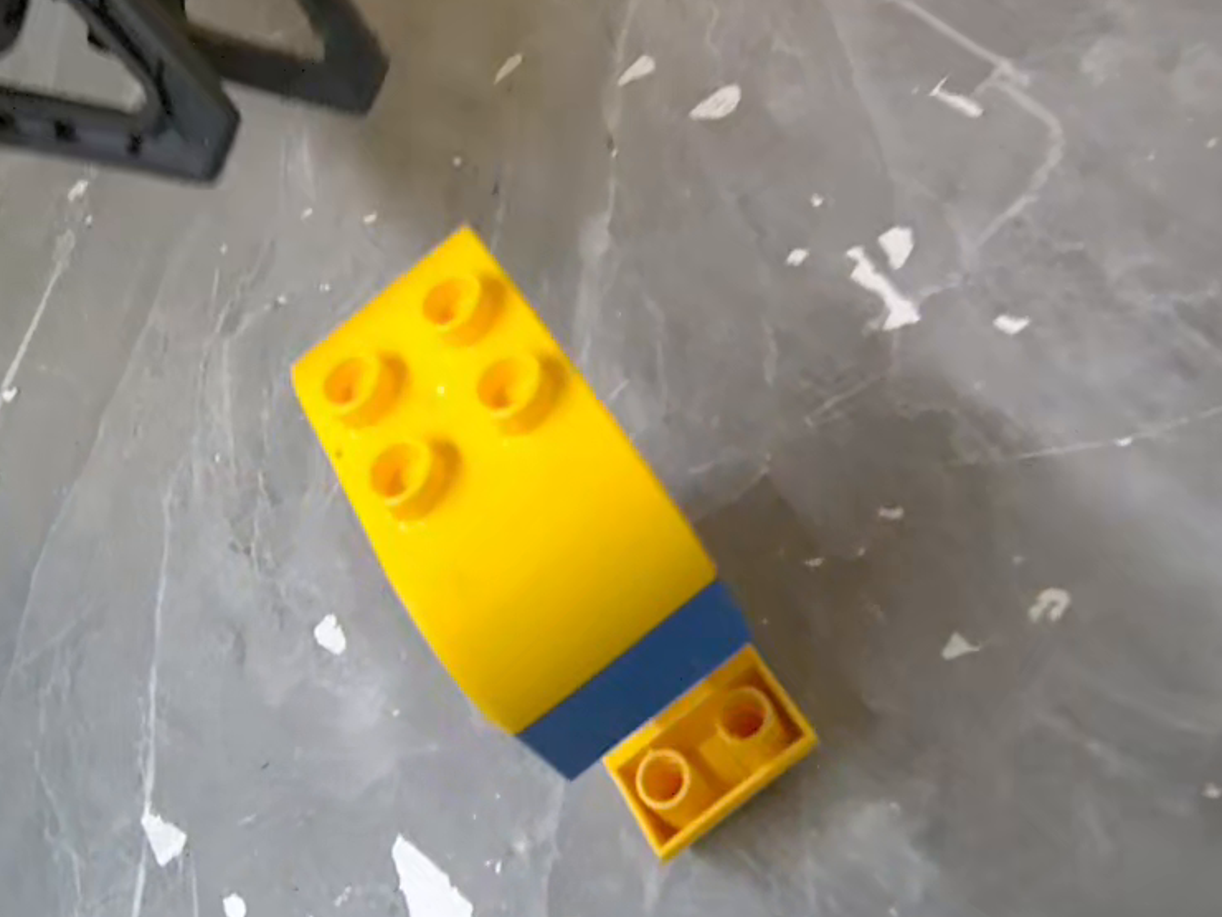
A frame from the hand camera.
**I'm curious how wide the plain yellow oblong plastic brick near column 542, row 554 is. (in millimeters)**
32 mm.

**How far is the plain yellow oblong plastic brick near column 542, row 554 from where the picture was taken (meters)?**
0.13 m.

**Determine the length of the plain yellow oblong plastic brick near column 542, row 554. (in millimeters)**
56 mm.

